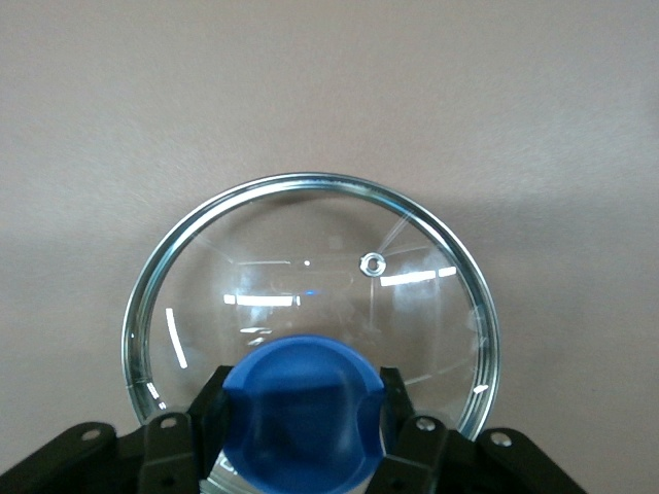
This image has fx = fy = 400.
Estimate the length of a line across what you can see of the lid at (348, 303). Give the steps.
Physical size ≈ 15.8 cm
Opposite edges: (133, 293), (493, 310)
Apparent size = √((493 − 133)² + (310 − 293)²) = 360 px
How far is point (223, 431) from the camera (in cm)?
13.9
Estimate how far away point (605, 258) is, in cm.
22.6
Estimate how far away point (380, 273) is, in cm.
20.1
